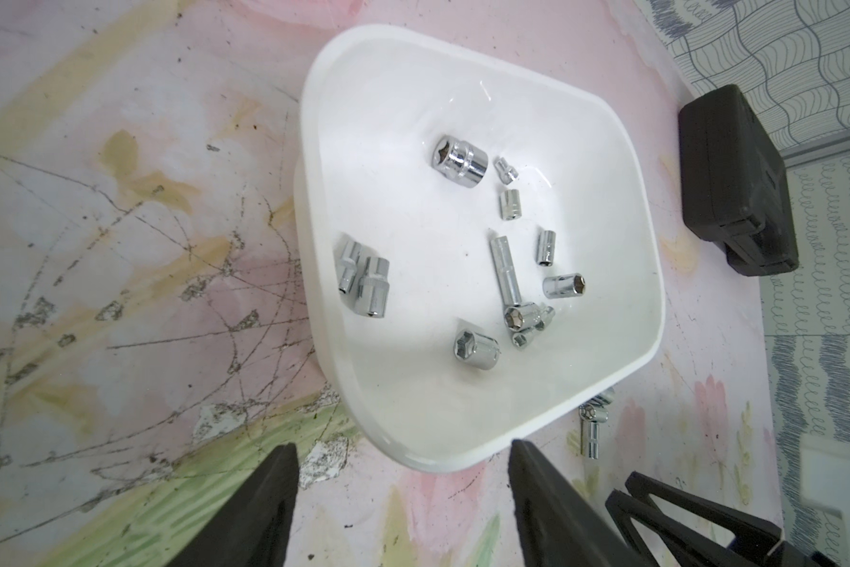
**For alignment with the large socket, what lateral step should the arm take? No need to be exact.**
right: 4 centimetres

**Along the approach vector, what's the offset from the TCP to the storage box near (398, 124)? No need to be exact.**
14 centimetres

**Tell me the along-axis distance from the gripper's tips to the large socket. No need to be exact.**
15 centimetres

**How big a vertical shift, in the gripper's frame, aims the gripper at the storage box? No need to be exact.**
up: 8 centimetres

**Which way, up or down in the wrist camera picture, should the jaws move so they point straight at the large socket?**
up

